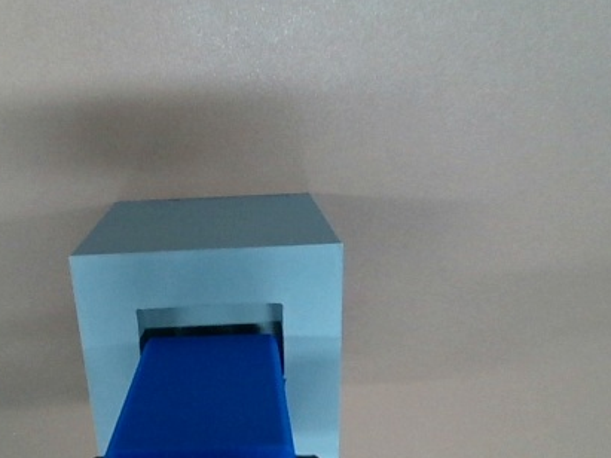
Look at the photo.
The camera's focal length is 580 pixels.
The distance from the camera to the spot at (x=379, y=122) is 25.9 cm.
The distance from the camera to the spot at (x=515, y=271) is 28.5 cm.
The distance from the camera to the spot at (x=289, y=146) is 25.7 cm.
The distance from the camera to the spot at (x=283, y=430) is 13.7 cm.
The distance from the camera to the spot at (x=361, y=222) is 26.9 cm.
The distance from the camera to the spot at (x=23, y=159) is 24.3 cm.
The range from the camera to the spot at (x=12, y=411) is 27.2 cm.
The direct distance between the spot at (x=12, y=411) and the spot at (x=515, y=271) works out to 26.0 cm.
